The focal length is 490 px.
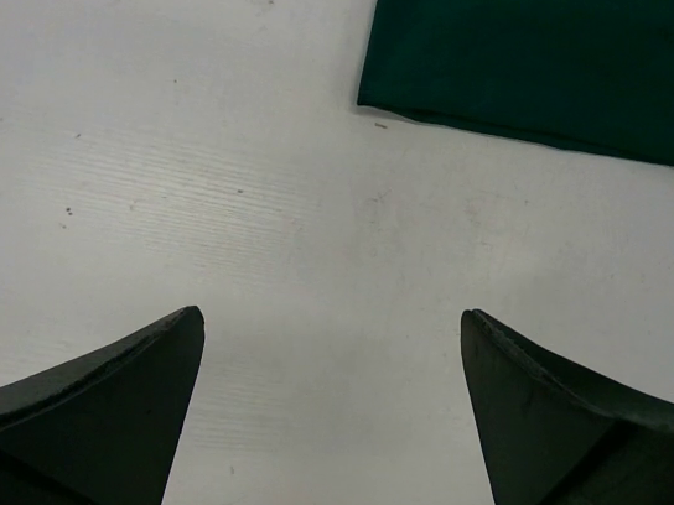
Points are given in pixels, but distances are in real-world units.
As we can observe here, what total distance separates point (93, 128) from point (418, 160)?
0.770 ft

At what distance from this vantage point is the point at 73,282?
1.069 ft

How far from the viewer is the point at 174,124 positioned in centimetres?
34.0

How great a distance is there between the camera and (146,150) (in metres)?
0.335

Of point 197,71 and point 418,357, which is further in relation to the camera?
point 418,357

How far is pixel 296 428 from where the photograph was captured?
36.5cm

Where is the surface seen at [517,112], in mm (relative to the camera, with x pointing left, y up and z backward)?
(-146, 113, -390)

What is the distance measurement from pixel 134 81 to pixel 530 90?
0.988ft

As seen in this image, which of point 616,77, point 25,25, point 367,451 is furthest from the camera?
point 616,77

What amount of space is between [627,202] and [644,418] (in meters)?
0.445

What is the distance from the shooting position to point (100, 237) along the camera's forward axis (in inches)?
12.96

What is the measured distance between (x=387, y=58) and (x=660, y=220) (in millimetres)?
308

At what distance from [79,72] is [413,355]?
316mm

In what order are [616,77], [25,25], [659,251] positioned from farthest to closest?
[659,251], [616,77], [25,25]

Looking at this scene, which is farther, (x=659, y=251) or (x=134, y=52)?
(x=659, y=251)

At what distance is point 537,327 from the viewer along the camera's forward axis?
1.372ft

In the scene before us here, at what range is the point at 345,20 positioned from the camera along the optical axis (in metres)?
0.374

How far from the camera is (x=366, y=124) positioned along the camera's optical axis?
376 mm

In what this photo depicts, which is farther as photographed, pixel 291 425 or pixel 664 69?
pixel 664 69

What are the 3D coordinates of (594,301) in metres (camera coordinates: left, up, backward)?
(-0.234, -0.044, -0.433)

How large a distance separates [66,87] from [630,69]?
445 millimetres

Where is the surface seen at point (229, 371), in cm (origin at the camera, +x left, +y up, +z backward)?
(7.7, -8.6, -35.1)

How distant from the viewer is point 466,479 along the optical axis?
405 mm
